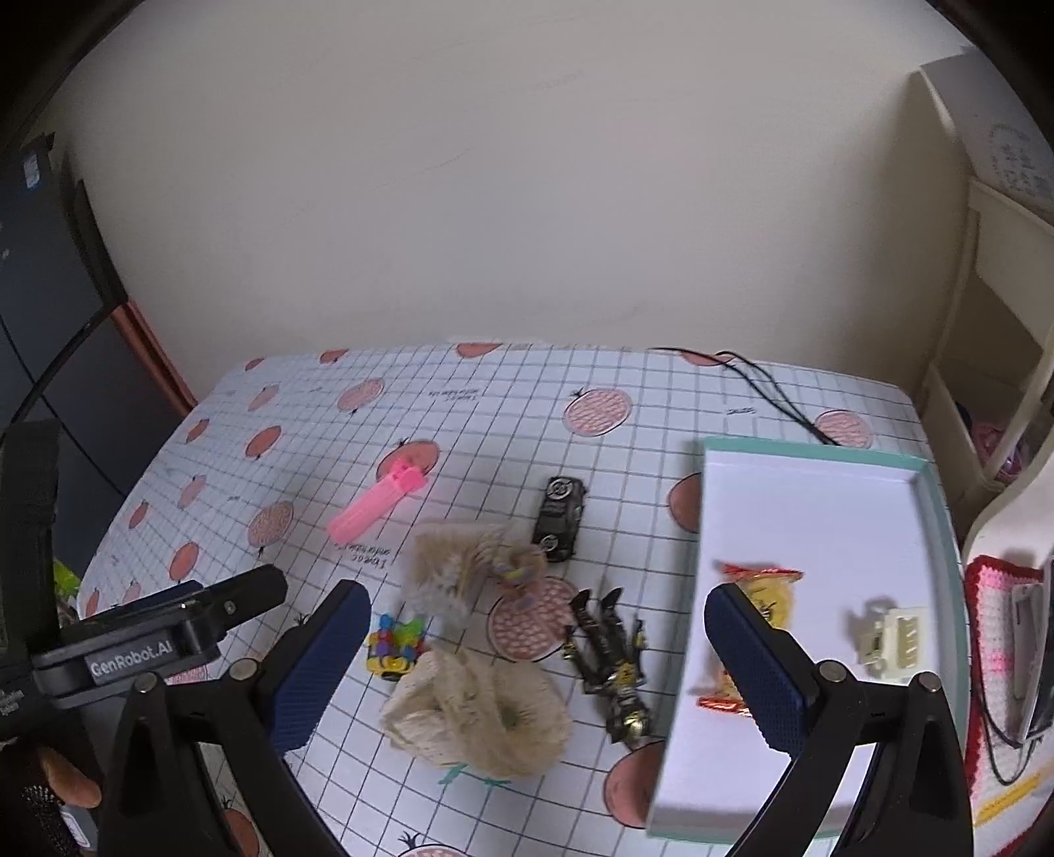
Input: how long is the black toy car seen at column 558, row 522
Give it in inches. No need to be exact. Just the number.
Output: 3
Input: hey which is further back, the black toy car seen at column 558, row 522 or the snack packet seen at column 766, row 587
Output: black toy car
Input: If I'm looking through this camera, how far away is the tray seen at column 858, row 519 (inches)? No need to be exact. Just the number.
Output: 10
